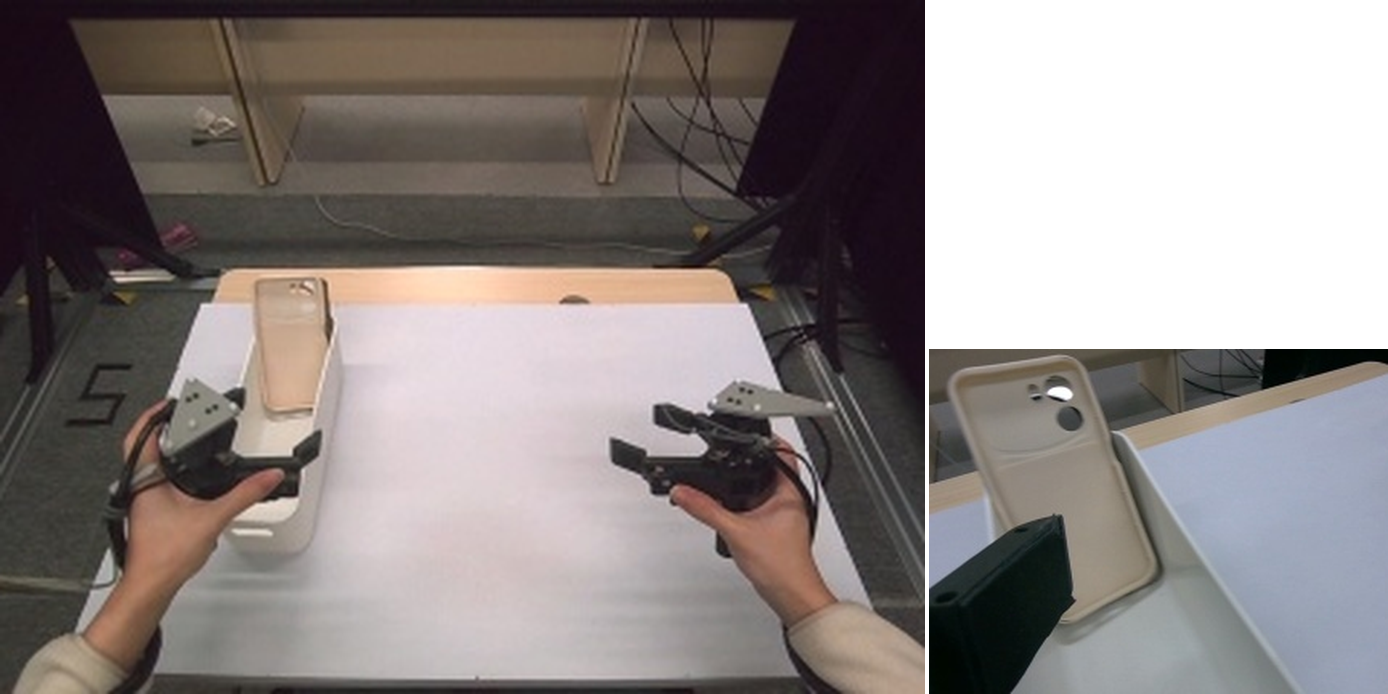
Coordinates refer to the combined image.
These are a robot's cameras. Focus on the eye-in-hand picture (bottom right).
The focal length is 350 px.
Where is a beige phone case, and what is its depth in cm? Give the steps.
Location: (1056, 486)
Endpoints: (1010, 364), (1099, 608)
Size in the image = √((1099 − 1010)² + (608 − 364)²) = 260 px
Real size ≈ 17.5 cm
Distance from the camera = focal length × real size ÷ size in the image = 350 × 17.5 ÷ 260 = 23.6 cm
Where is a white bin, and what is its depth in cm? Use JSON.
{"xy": [1192, 550], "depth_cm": 17.5}
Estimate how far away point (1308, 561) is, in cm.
28.3
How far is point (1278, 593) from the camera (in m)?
0.261
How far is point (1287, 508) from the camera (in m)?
0.331
